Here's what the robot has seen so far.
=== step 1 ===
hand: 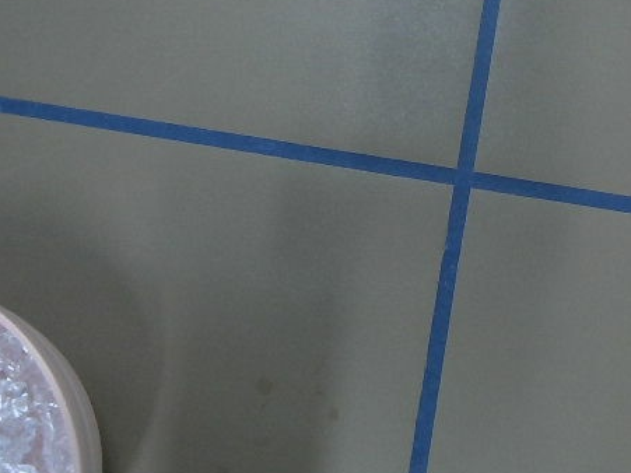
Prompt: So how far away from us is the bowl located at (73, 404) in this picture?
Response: approx. 30 cm

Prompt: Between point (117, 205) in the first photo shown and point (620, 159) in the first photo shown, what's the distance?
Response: approx. 30 cm

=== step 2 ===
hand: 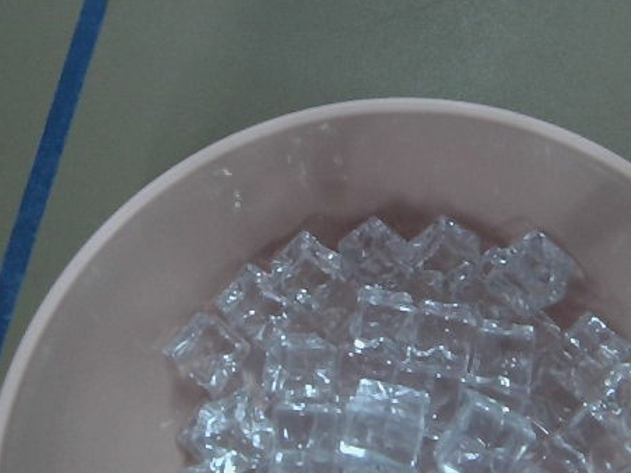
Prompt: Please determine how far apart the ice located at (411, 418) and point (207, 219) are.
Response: approx. 9 cm

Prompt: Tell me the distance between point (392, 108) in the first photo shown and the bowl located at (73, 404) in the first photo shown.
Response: approx. 24 cm

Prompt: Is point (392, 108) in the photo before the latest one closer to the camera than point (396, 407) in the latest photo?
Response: nope

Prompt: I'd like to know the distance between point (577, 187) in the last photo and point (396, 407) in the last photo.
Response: approx. 9 cm

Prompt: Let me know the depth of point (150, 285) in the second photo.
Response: approx. 19 cm

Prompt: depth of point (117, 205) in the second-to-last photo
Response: approx. 40 cm

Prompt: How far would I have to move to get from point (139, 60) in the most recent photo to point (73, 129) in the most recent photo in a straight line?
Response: approx. 4 cm

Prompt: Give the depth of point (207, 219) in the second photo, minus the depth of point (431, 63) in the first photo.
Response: -21 cm

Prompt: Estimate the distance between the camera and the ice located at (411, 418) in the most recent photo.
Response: approx. 20 cm

